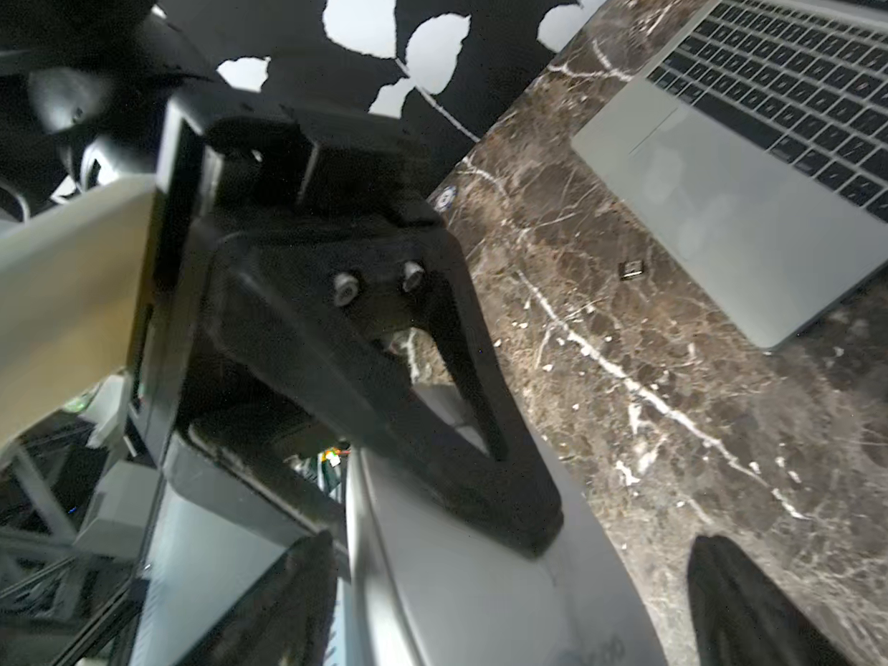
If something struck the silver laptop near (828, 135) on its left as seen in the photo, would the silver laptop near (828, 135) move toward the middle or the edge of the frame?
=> the edge
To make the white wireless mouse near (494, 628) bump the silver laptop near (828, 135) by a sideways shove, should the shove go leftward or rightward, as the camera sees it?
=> rightward
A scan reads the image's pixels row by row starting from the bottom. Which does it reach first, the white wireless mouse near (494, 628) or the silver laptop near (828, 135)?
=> the white wireless mouse
